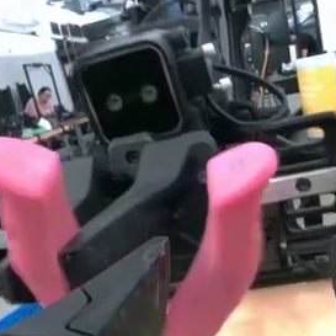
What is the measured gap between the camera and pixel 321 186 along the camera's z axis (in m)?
0.15

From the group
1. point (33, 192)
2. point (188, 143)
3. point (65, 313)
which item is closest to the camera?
point (65, 313)

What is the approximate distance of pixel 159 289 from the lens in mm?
90

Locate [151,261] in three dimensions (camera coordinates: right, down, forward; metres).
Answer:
(-0.003, 0.021, 0.088)

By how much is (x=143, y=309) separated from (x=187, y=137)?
90 mm

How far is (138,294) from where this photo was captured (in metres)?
0.08

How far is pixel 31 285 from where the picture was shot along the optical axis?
0.345ft

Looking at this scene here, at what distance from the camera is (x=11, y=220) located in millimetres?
97

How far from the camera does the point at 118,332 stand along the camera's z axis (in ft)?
0.22

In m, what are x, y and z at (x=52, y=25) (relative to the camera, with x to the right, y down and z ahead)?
(-1.425, -1.779, 5.195)

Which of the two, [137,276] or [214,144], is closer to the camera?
[137,276]

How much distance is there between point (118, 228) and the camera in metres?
0.12

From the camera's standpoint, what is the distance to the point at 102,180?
0.17 metres

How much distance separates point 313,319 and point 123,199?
1.277 feet

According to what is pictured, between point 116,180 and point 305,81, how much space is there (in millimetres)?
926

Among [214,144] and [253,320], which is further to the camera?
[253,320]

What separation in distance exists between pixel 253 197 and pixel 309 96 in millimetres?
992

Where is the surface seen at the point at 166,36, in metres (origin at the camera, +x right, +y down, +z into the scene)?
(0.000, -0.060, 0.184)

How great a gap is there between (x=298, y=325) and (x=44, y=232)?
41.4cm

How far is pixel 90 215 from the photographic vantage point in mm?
154

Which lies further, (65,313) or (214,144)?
(214,144)

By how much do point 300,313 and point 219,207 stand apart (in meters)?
0.42

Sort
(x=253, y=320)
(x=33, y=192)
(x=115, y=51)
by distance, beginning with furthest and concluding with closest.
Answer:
(x=253, y=320) > (x=115, y=51) > (x=33, y=192)
